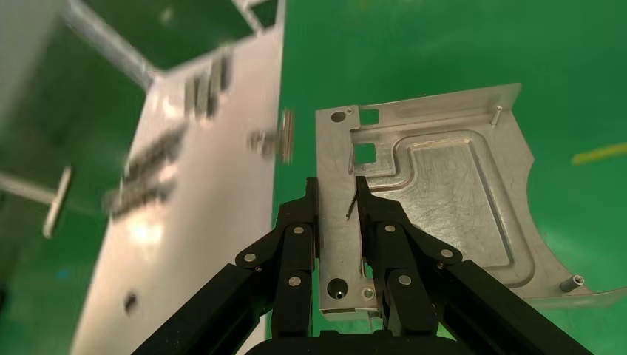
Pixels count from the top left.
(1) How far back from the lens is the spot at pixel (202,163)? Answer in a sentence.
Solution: From where the picture was taken, the spot at pixel (202,163) is about 644 mm away.
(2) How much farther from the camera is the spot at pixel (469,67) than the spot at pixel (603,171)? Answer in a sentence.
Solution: How much farther the spot at pixel (469,67) is than the spot at pixel (603,171) from the camera: 96 mm.
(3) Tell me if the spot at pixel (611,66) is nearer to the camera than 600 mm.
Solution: yes
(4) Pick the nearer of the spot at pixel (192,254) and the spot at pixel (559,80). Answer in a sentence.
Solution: Measured from the camera, the closer of the spot at pixel (192,254) and the spot at pixel (559,80) is the spot at pixel (559,80).
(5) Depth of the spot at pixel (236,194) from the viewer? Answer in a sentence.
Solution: Judging by eye, the spot at pixel (236,194) is 570 mm from the camera.
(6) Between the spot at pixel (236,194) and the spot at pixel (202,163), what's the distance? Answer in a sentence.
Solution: The distance of the spot at pixel (236,194) from the spot at pixel (202,163) is about 129 mm.
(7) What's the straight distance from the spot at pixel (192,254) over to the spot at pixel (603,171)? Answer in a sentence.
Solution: The vector from the spot at pixel (192,254) to the spot at pixel (603,171) has a length of 551 mm.
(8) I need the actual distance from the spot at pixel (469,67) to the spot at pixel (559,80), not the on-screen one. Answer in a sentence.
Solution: As the crow flies, the spot at pixel (469,67) to the spot at pixel (559,80) is 87 mm.
